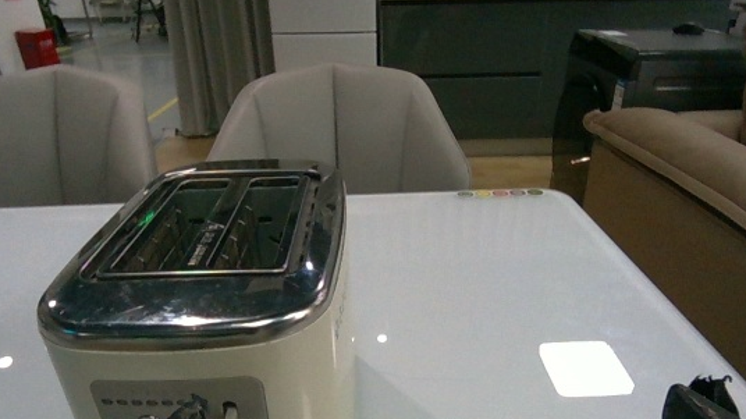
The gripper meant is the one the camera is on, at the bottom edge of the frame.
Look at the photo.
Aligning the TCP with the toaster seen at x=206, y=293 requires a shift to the left.
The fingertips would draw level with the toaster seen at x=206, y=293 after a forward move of 6.0 in.
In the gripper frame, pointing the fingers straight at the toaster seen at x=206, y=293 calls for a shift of 3.4 in to the left and 2.8 in down.
